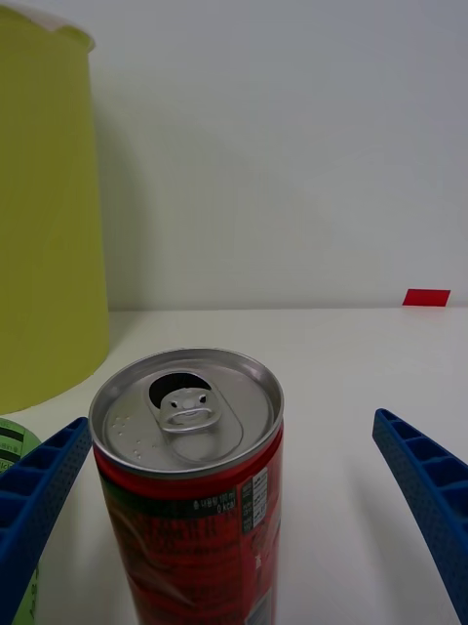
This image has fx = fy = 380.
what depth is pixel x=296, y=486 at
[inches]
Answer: around 8.0 in
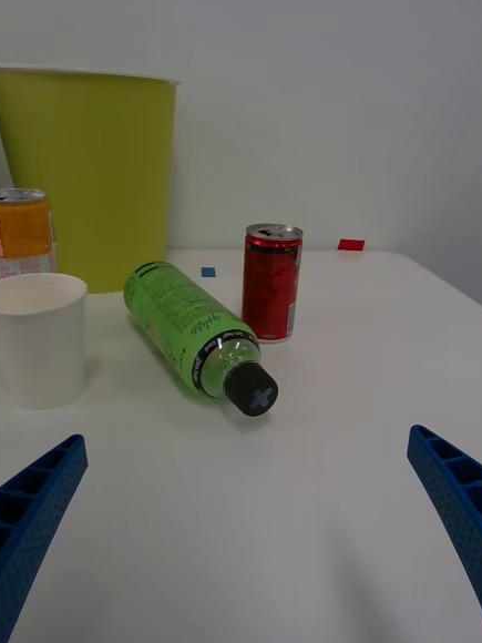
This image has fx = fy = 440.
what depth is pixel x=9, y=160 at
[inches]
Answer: around 17.8 in
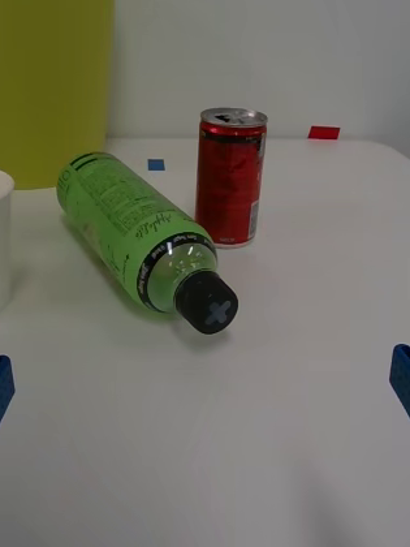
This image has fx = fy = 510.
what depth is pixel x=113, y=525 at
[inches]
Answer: around 8.6 in
